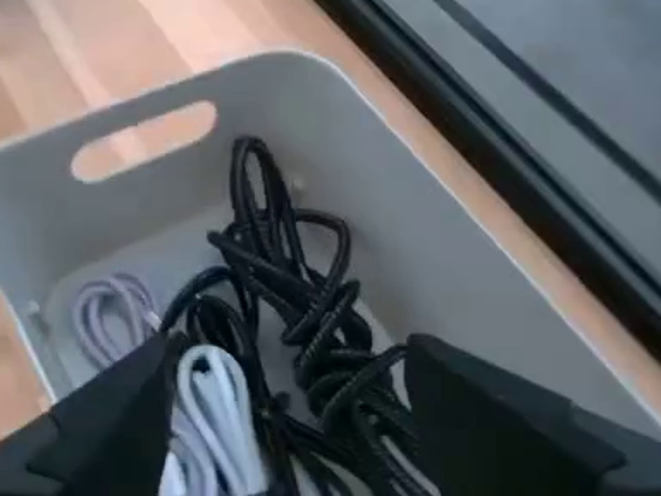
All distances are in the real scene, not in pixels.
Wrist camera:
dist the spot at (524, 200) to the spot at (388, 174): 11.3 centimetres
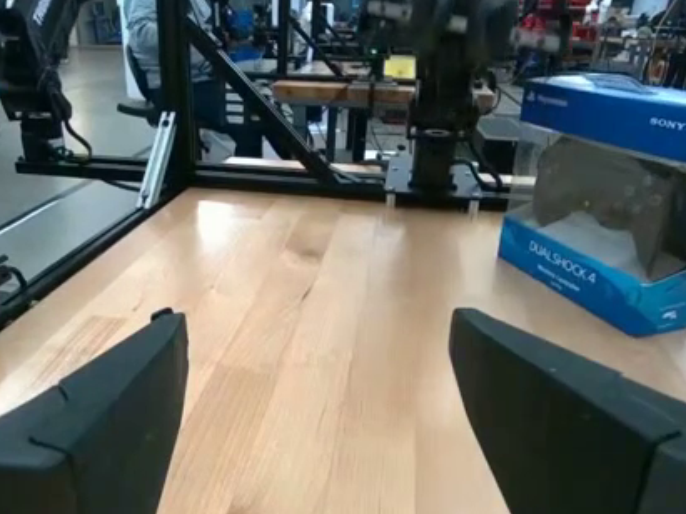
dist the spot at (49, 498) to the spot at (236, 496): 25.7 centimetres
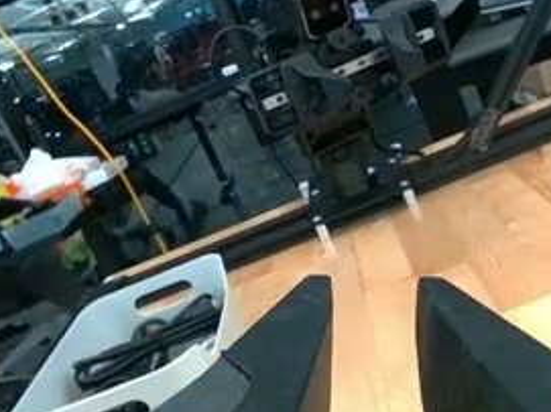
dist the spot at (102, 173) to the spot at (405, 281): 162.6 centimetres
